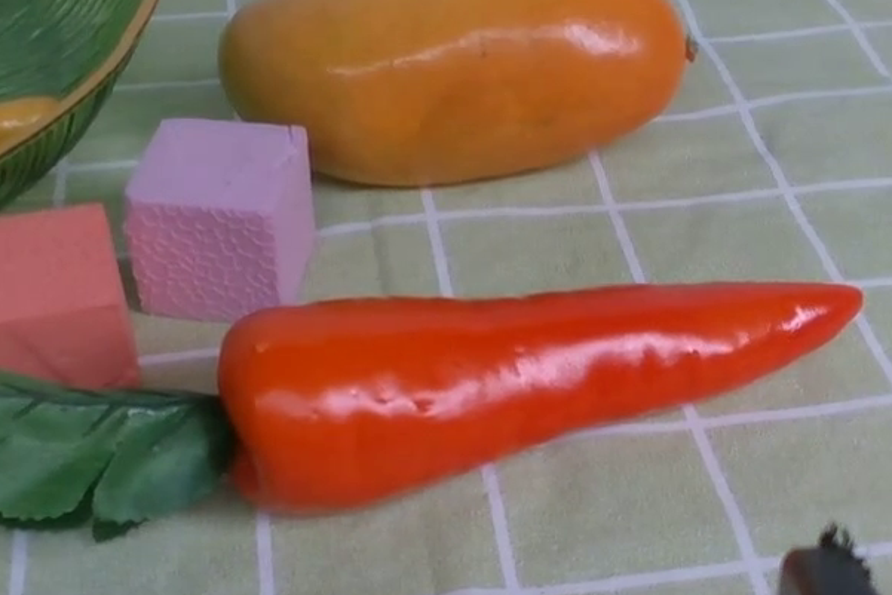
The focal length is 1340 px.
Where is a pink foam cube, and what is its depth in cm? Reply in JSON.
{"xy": [220, 205], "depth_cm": 30.3}
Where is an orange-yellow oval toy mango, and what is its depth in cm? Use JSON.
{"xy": [484, 54], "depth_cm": 33.9}
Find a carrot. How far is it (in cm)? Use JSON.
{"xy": [385, 390], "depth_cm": 26.5}
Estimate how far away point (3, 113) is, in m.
0.35
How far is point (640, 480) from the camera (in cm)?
29.0
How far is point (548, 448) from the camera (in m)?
0.30
